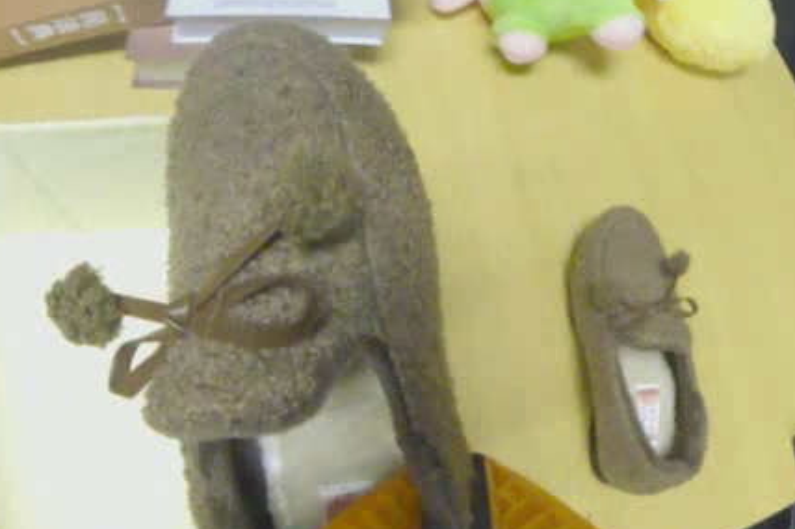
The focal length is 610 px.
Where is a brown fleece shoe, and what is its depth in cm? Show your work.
Position in the image: (628, 312)
Endpoints: (584, 357), (689, 341)
Apparent size = √((689 − 584)² + (357 − 341)²) = 106 px
Real size ≈ 7.1 cm
Distance from the camera = focal length × real size ÷ apparent size = 610 × 7.1 ÷ 106 = 40.9 cm
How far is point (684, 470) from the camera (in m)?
0.35
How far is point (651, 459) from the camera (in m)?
0.35
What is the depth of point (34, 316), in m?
0.33
